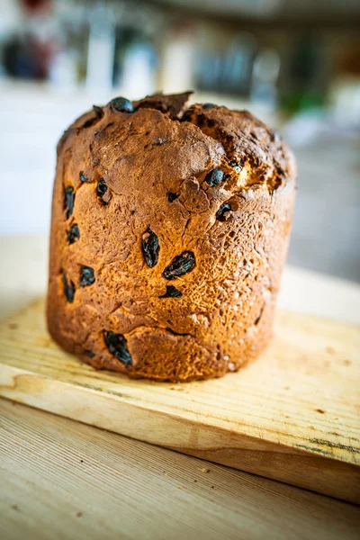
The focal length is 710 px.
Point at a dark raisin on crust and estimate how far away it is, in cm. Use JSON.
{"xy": [150, 247], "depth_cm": 33.2}
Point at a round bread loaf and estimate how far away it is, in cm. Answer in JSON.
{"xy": [168, 238], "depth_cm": 33.0}
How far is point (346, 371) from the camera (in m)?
0.391
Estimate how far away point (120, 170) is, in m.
0.327
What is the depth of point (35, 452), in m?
0.318
